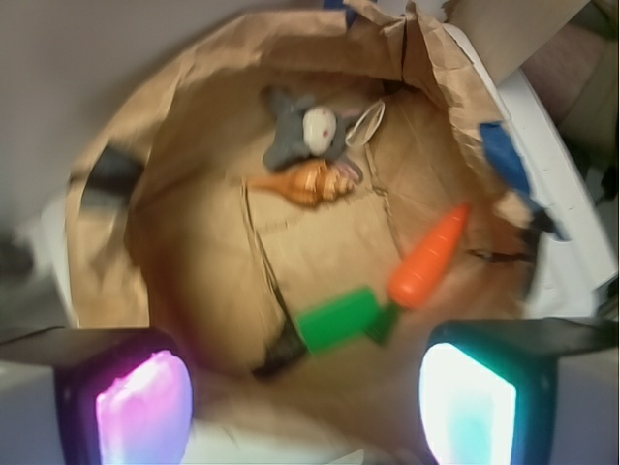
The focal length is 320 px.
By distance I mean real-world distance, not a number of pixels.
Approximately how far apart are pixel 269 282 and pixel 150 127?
0.456 ft

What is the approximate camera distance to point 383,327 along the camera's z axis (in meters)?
0.234

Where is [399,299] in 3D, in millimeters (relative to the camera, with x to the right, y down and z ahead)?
(74, 44, 224)

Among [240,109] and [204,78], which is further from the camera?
[240,109]

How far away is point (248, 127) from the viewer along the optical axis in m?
0.259

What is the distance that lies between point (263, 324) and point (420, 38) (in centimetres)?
21.9

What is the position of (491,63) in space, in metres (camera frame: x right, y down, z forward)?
(0.166, -0.146, 0.254)

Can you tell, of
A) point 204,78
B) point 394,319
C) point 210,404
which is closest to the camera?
point 210,404

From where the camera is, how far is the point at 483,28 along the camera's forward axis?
0.241m

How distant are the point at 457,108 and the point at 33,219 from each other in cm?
34.5

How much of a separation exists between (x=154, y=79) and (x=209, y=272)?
0.470 feet

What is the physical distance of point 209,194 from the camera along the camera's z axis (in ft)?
0.858

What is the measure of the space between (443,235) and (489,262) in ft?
0.123

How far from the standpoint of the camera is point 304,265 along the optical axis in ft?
0.835

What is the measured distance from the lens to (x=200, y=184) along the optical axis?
263mm

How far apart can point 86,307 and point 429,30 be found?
23.2 cm

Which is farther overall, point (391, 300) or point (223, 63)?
point (391, 300)

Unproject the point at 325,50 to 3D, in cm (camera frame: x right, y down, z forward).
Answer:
(2.0, -12.1, 20.3)

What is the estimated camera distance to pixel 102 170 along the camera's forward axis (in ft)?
0.554

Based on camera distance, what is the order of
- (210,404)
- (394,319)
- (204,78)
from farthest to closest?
(394,319)
(204,78)
(210,404)

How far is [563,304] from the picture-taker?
25.1cm

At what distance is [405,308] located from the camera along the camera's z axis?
233 mm

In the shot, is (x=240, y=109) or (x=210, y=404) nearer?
(x=210, y=404)
